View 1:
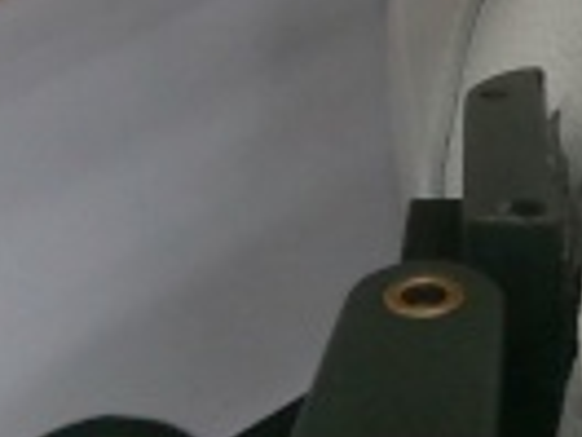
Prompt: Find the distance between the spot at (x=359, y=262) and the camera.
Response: 6.6 inches

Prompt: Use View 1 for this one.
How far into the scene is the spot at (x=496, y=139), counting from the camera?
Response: 3.7 inches

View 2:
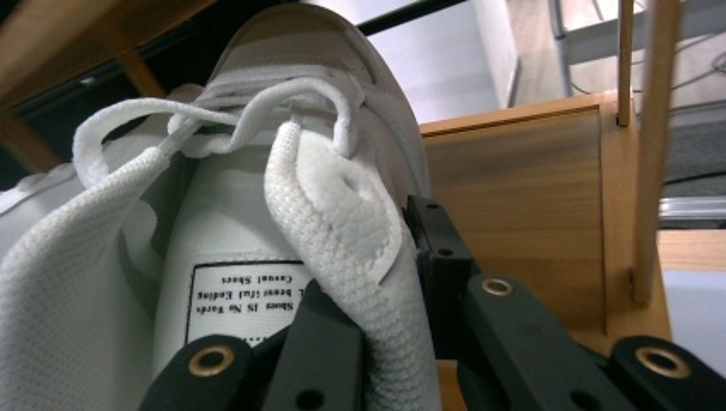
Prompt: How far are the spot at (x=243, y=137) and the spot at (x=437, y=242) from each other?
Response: 2.6 inches

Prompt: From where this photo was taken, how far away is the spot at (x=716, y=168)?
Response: 49.1 inches

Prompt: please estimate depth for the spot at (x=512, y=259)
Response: 7.8 inches

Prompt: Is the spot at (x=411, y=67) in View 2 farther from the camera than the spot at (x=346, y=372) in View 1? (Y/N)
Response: Y

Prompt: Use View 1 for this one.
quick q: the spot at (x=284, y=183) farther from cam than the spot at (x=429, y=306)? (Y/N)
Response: Y

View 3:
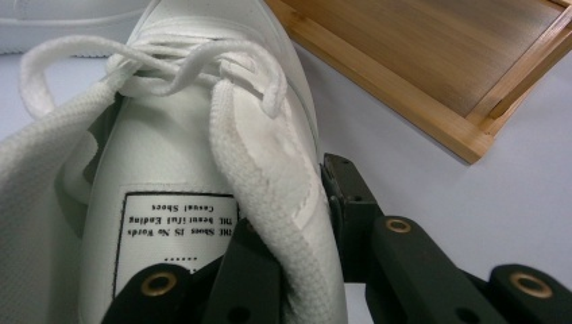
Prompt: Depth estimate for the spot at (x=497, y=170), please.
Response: 7.1 inches

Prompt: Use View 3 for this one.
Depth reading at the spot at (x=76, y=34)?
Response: 7.7 inches

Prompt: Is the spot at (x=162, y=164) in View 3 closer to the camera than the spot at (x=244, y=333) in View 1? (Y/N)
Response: Y

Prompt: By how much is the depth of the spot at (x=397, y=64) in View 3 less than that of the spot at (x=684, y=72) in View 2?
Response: 57.8 inches

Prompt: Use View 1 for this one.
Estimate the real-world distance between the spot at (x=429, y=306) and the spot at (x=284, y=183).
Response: 4.0 inches

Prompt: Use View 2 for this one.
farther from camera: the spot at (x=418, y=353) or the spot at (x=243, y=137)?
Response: the spot at (x=243, y=137)

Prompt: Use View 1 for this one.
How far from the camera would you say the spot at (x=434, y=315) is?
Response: 3.0 inches

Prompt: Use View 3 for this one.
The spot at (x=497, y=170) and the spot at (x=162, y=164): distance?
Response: 7.5 inches

